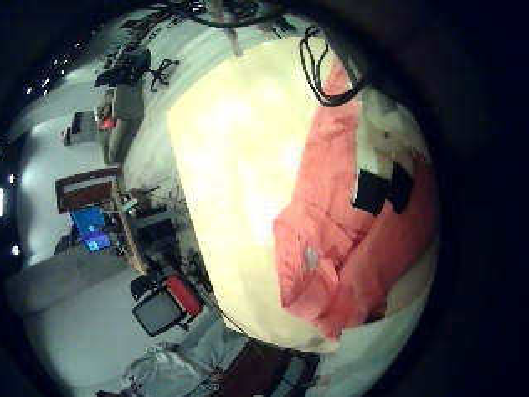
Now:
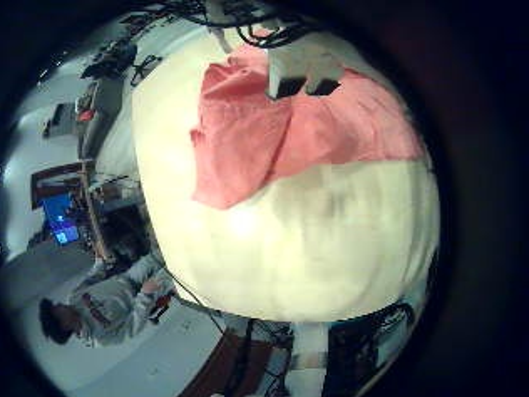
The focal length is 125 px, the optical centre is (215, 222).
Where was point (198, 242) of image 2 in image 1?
[260, 299]
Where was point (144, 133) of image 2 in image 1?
[198, 178]
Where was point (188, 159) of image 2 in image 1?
[263, 234]
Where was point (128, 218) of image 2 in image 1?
[160, 228]
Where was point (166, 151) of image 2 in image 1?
[233, 214]
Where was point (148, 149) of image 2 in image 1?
[205, 201]
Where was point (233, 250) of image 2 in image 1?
hidden
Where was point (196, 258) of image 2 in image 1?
[254, 308]
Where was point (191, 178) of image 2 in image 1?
[265, 252]
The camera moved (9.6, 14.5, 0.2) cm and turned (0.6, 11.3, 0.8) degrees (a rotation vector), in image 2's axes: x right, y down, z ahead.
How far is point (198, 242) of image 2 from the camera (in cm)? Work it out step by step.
In image 1: (260, 299)
Lens distortion: too large to triangulate
Depth ≈ 27.6 cm
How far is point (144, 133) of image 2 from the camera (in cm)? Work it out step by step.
In image 1: (198, 178)
Lens distortion: too large to triangulate
Depth ≈ 26.3 cm
